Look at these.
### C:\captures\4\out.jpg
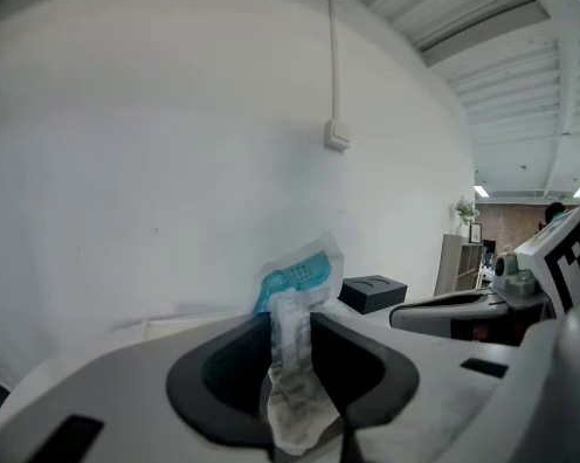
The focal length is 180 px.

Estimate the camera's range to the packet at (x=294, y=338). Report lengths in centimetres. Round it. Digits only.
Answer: 10
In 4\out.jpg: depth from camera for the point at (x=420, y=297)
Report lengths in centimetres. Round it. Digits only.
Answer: 93
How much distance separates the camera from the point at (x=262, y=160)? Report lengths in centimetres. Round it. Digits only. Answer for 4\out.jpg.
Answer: 49
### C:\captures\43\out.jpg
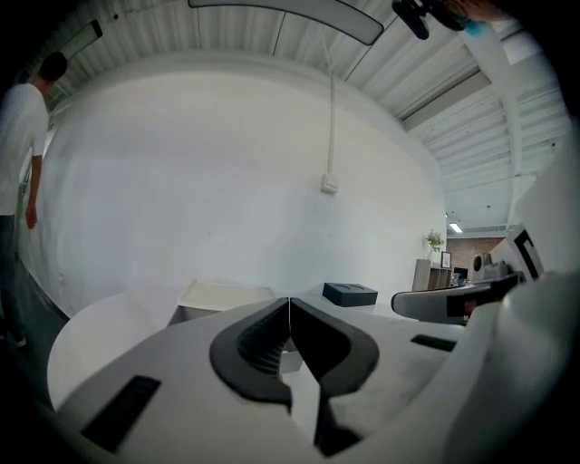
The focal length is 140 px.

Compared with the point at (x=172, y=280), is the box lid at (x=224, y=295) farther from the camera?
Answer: no
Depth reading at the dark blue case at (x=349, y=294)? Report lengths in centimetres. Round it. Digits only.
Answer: 54
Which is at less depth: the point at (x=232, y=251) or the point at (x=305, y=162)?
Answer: point at (x=232, y=251)
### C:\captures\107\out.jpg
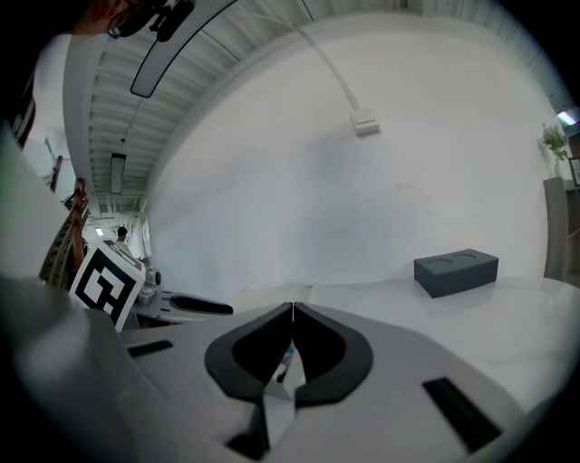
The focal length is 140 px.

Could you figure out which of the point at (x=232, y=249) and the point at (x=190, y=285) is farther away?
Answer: point at (x=190, y=285)
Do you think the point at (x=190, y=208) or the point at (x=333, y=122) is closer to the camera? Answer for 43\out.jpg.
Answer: point at (x=190, y=208)
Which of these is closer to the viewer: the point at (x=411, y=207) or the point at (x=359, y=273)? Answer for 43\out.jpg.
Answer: point at (x=359, y=273)
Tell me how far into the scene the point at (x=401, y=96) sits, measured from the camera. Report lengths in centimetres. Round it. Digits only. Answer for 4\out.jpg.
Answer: 73
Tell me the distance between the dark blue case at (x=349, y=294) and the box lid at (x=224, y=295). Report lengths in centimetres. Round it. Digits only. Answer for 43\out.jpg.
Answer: 50
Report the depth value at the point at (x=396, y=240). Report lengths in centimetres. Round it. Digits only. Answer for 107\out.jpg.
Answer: 40
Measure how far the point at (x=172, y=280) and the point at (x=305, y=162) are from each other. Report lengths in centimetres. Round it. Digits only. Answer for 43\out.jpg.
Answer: 86
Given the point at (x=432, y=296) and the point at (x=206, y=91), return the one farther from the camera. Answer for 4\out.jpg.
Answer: point at (x=432, y=296)
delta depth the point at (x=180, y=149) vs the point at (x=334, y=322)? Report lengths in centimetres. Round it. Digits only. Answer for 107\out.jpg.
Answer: 94
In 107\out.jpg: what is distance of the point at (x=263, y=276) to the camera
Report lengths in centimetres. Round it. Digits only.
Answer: 65
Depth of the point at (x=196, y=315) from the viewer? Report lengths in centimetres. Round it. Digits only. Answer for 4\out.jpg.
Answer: 45
